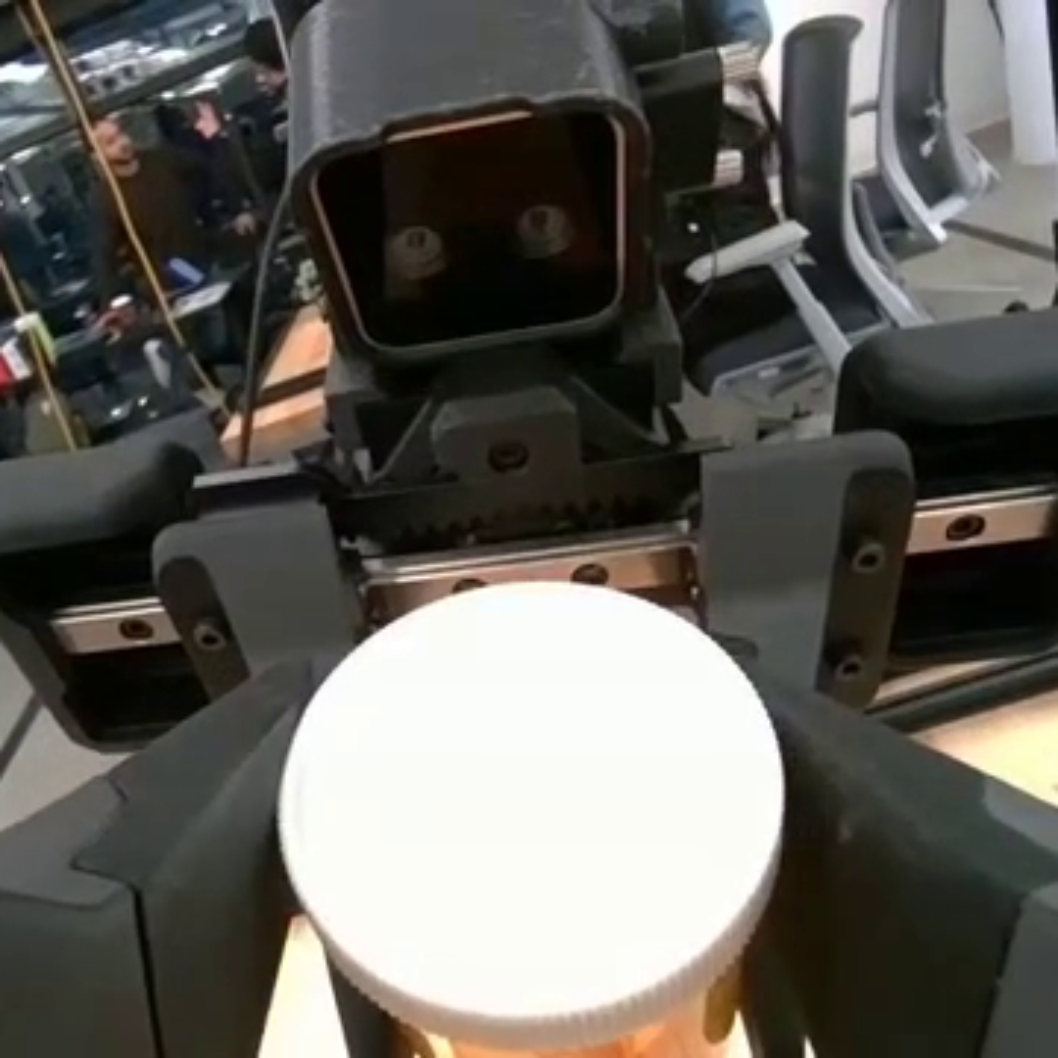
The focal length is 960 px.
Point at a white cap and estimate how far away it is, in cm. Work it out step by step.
Pixel: (530, 792)
Endpoints: (280, 817), (780, 817)
Size in pixels = 780 − 280 = 500 px
Actual size ≈ 4.3 cm
Distance = focal length × actual size ÷ size in pixels = 960 × 4.3 ÷ 500 = 8.3 cm
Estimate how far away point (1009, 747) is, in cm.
58.6
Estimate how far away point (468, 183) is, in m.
0.135
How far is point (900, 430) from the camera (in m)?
0.148
